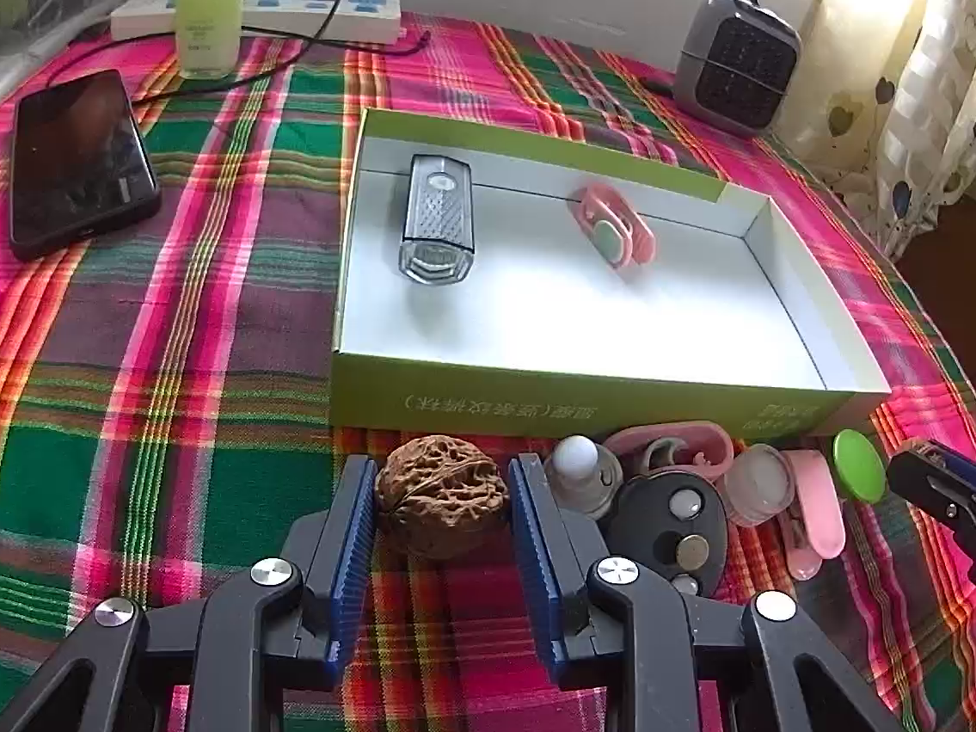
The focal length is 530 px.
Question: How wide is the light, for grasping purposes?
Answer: 1.0in

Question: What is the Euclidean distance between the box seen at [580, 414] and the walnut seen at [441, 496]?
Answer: 2.7in

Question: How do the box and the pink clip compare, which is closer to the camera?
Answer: the box

